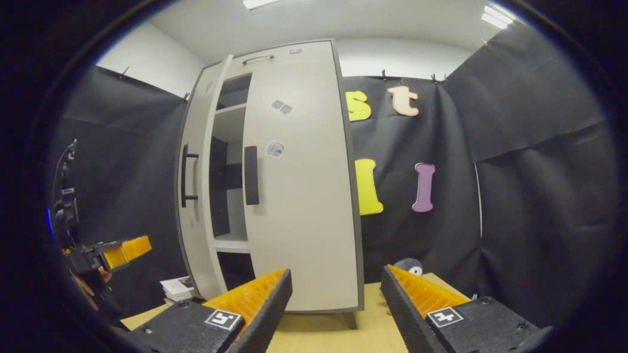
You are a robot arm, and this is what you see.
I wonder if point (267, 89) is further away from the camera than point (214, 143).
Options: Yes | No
No
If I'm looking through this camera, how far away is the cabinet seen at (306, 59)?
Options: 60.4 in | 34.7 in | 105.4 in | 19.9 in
19.9 in
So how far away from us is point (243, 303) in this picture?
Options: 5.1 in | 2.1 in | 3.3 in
3.3 in
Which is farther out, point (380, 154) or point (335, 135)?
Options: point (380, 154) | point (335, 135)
point (380, 154)
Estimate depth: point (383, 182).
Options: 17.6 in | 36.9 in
36.9 in
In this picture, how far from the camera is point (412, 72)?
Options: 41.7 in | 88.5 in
41.7 in
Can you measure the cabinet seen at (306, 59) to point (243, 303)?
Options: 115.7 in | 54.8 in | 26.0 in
26.0 in
